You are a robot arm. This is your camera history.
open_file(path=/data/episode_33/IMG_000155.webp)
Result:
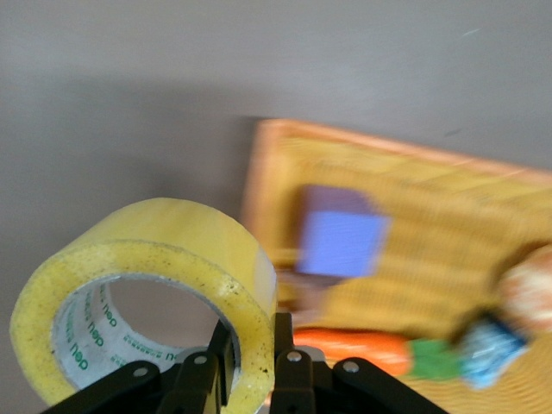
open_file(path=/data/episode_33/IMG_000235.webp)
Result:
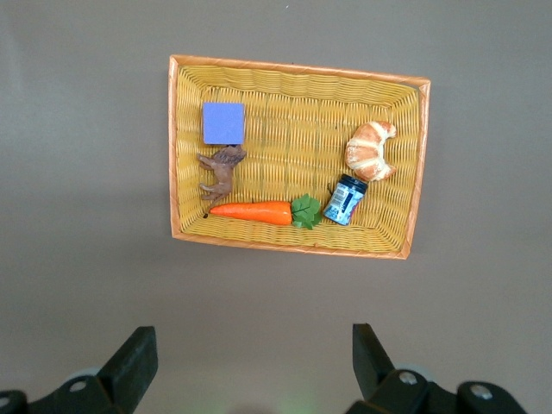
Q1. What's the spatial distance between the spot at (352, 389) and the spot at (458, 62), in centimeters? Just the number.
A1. 62

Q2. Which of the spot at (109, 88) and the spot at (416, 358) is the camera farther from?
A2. spot at (416, 358)

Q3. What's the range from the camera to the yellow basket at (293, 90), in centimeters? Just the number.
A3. 54

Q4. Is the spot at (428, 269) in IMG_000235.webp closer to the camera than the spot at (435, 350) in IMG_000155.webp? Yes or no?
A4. No

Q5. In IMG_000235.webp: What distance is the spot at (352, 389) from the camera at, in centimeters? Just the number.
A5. 65

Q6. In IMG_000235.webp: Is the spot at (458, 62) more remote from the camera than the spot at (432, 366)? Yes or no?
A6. No

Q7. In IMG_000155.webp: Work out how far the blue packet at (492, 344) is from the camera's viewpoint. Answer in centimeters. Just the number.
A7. 35

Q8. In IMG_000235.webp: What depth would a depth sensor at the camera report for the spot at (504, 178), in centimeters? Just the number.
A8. 58

